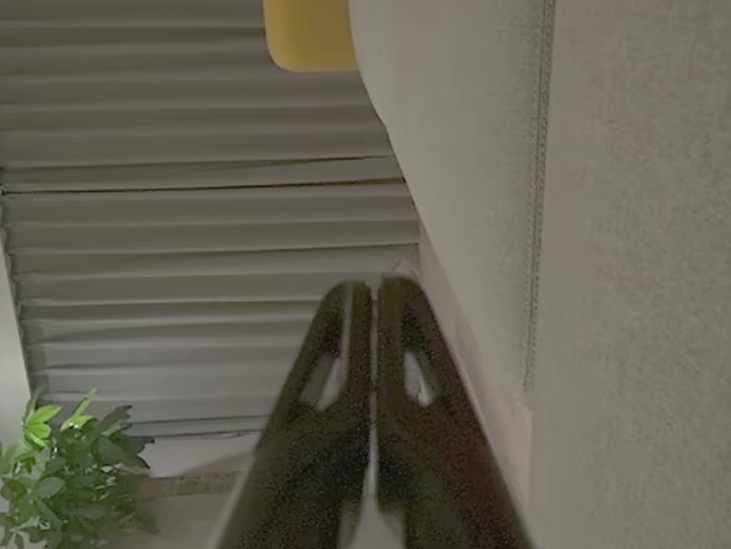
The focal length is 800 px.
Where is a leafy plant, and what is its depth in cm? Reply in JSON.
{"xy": [72, 468], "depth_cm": 334.8}
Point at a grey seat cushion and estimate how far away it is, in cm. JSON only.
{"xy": [469, 4], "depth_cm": 67.8}
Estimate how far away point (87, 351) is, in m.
4.160
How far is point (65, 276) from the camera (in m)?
4.017
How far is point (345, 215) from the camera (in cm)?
397.7
